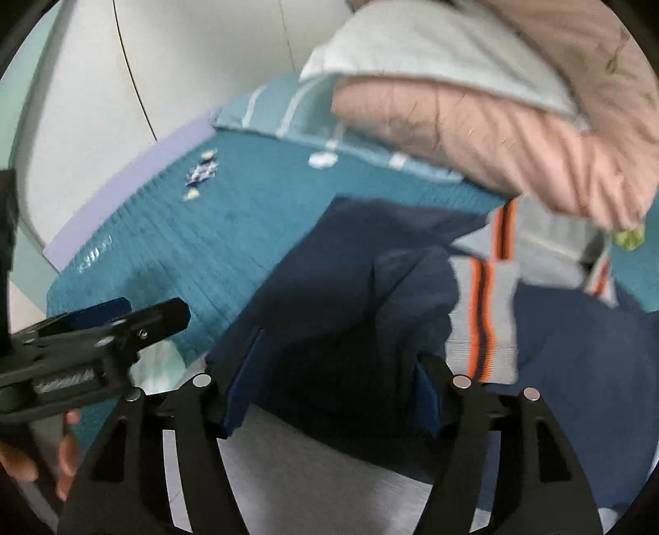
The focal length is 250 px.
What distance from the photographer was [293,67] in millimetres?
587

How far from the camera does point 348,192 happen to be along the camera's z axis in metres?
0.29

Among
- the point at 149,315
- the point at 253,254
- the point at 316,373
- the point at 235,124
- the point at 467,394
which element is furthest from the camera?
the point at 235,124

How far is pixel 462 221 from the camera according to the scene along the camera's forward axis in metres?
0.21

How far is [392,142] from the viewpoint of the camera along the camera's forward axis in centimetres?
29.5

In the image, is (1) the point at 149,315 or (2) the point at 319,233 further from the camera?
(2) the point at 319,233

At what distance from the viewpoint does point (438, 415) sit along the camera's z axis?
6.3 centimetres

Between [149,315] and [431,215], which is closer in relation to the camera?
[149,315]

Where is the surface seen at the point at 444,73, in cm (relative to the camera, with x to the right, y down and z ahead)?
(12.4, -20.8, 20.0)

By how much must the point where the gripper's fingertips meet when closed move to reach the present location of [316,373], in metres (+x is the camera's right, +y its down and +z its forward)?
(-0.009, 0.028, 0.018)

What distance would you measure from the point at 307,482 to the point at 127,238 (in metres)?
0.41

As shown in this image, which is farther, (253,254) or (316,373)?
(253,254)

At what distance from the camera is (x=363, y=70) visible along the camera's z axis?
23.3cm

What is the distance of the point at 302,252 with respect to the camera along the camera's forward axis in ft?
0.70

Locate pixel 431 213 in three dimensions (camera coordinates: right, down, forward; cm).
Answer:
(9.5, -5.0, 22.5)

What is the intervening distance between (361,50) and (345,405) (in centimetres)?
35.0

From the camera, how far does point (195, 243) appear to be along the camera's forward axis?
27.4 cm

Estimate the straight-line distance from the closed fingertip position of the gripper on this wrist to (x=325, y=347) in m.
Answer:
0.03

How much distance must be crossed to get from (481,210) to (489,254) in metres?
0.08

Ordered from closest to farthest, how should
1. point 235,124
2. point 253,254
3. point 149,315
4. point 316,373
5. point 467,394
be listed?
point 467,394 < point 149,315 < point 316,373 < point 253,254 < point 235,124

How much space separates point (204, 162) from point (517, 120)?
0.49 metres

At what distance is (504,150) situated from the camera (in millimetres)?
203

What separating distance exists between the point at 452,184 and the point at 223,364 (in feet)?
0.97

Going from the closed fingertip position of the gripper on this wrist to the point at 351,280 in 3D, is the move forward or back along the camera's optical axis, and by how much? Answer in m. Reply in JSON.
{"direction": "forward", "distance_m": 0.060}

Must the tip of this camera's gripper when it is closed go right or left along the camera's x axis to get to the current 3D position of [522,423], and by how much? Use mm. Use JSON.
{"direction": "right", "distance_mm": 55}

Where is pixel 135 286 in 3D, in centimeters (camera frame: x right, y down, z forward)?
(-23.3, 2.4, 24.7)

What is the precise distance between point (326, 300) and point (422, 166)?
0.717 feet
